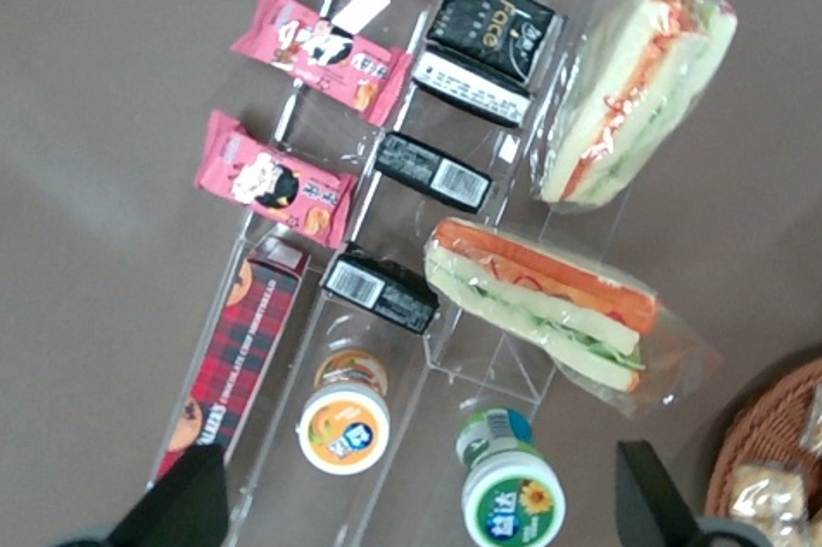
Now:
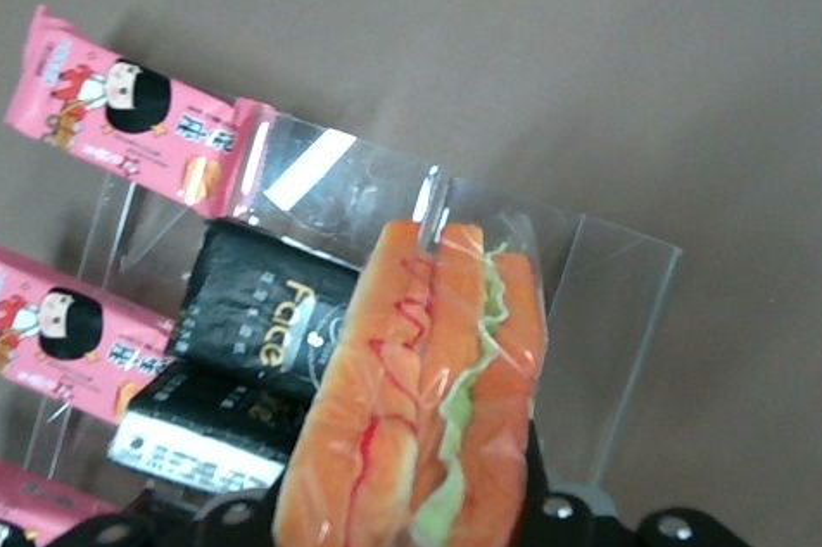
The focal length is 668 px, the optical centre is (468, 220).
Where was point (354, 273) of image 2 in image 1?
[532, 0]
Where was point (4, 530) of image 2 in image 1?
[279, 170]
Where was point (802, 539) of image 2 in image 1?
[745, 238]
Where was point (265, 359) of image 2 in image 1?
[485, 42]
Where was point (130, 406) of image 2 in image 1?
[427, 49]
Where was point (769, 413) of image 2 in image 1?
[733, 156]
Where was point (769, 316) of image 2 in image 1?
[738, 94]
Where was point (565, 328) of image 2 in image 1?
hidden
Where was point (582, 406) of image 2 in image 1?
hidden
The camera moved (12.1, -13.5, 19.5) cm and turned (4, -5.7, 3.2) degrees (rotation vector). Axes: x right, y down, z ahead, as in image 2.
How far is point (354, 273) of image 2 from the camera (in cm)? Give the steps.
Same point in image 1: (532, 0)
Lens distortion: small
Corrected for the turn = (532, 0) rotated by (-4, 5.7, -3.2) degrees = (587, 43)
Parallax in x = 587 - 354 = 233 px
Pixels from centre = 587 - 468 = 119 px
Depth = (focal length * move right - pixels from centre * move ahead) / parallax = (668 * 12.1 - 119 * 19.5) / 233 = (8082.8 - 2320.5) / 233 = 5762.3 / 233 = 24.7 cm
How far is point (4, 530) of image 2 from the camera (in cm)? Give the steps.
Same point in image 1: (279, 170)
Lens distortion: small
Corrected for the turn = (279, 170) rotated by (-4, 5.7, -3.2) degrees = (348, 226)
Parallax in x = 348 - 4 = 344 px
Pixels from centre = 348 - 468 = -120 px
Depth = (focal length * move right - pixels from centre * move ahead) / parallax = (668 * 12.1 - (-120) * 19.5) / 344 = (8082.8 - (-2340)) / 344 = 10422.8 / 344 = 30.3 cm
